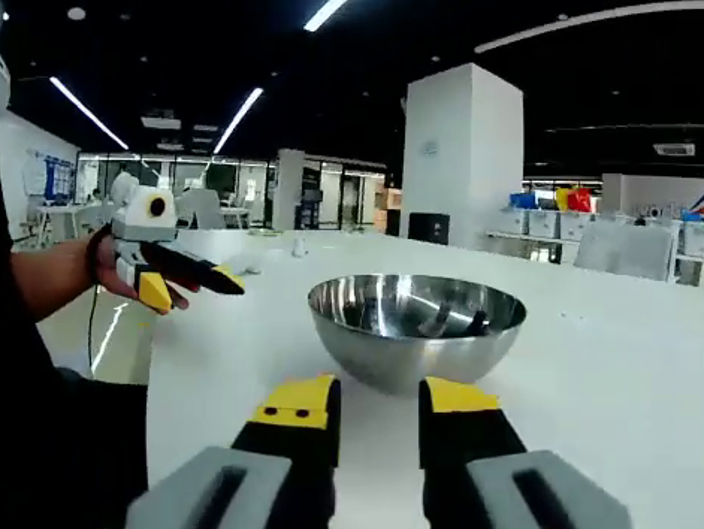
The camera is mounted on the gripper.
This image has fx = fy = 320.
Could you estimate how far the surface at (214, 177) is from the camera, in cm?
Looks like 603.5cm.
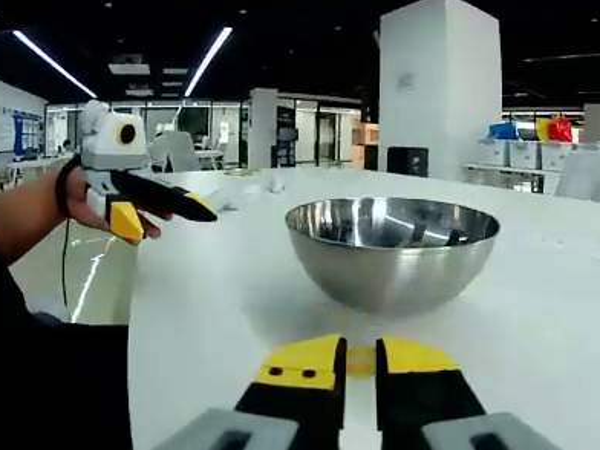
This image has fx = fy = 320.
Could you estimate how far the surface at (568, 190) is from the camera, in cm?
Looks like 102.6cm.
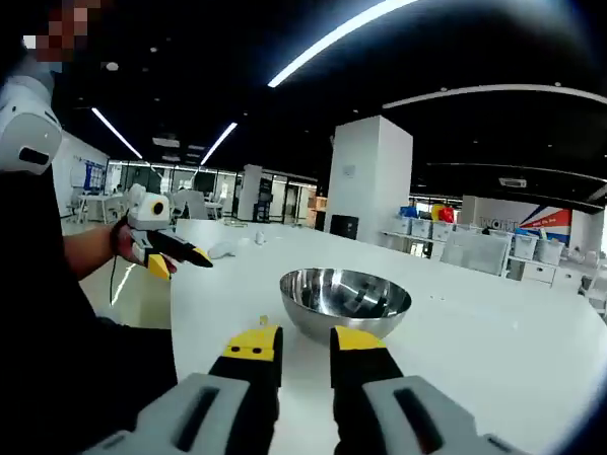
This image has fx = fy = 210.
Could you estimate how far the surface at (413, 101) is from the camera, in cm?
Looks like 251.3cm.
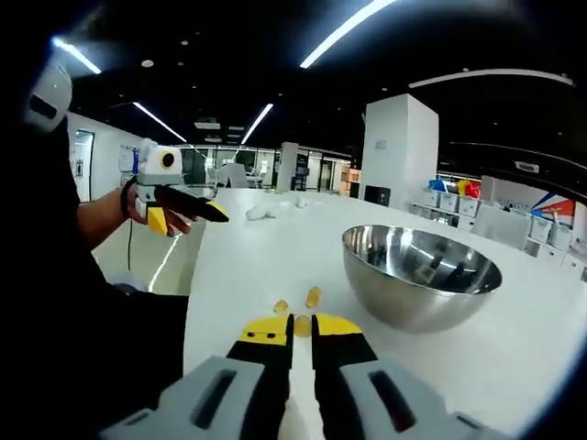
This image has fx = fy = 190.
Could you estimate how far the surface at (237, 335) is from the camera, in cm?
Looks like 15.7cm.
